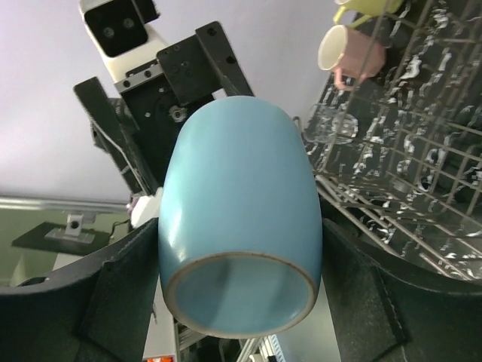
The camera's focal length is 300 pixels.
<question>To tow the light blue mug located at (239,216) over to the handle located at (340,84), which way should the robot drag it, right or left?</question>
<answer>right</answer>
<question>If the camera fired its flash, would the handle located at (340,84) catch less of that light than the light blue mug located at (239,216)?</question>
<answer>yes</answer>
<question>Moving at the same steady speed straight from the camera, which could the gripper reach last, the handle located at (340,84) or the light blue mug located at (239,216)?</question>
<answer>the handle</answer>
<question>If motion from the light blue mug located at (239,216)'s position to the handle located at (340,84)'s position continued one more equal step, would it end up to the left or right of the handle located at (340,84)?</question>
<answer>right</answer>
